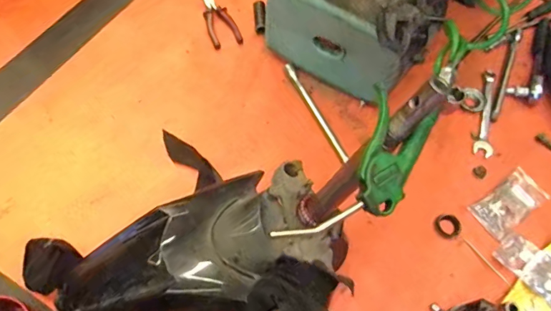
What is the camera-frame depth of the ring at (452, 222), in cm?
70.3
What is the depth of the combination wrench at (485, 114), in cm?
81.3
